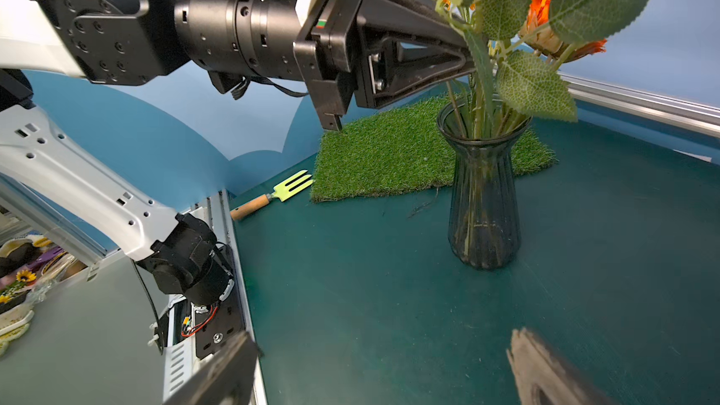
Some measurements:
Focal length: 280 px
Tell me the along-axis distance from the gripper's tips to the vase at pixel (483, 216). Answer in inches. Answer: 10.0
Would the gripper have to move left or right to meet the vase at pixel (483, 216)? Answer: right
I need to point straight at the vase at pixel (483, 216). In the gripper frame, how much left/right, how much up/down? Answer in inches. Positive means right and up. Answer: 5.3, -3.8
